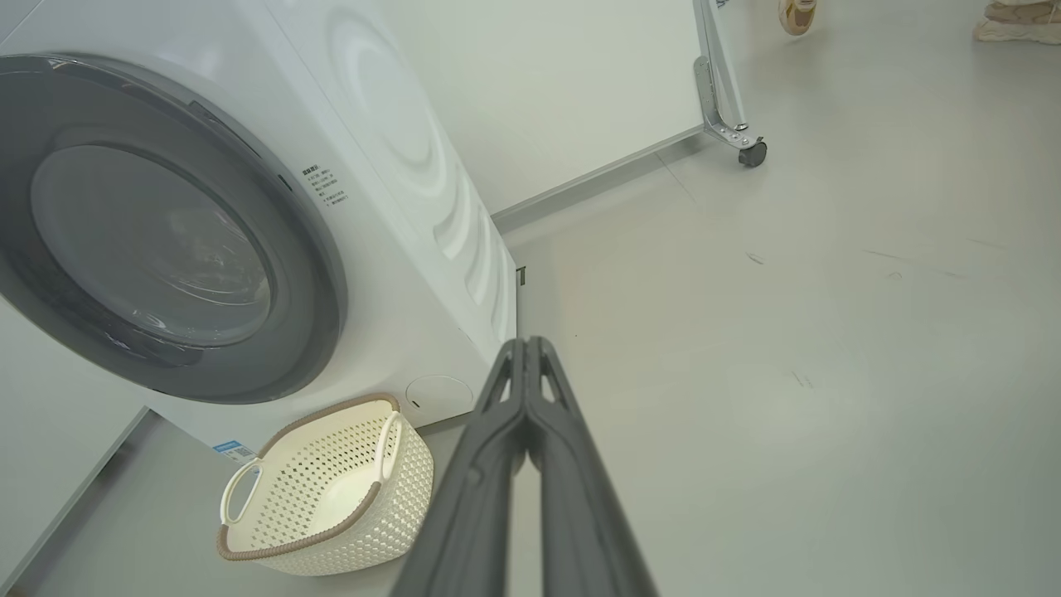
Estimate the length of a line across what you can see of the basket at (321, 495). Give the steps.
Actual span ≈ 29.9 cm
Endpoints: (220, 529), (432, 459)
Span in the image = √((432 - 220)² + (529 - 459)²) = 223 px
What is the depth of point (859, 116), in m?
0.900
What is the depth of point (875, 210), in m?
0.672
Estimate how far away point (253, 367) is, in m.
0.558
